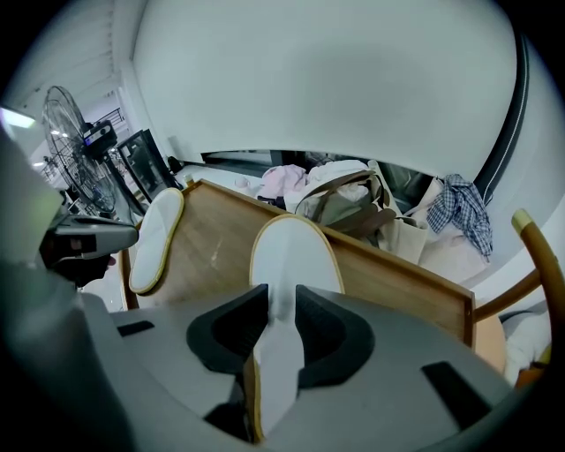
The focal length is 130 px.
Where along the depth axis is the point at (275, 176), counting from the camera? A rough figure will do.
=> ~62 cm
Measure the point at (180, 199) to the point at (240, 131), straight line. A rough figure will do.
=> ~53 cm
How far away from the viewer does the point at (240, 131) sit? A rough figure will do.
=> ~60 cm
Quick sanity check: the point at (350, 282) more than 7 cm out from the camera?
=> yep
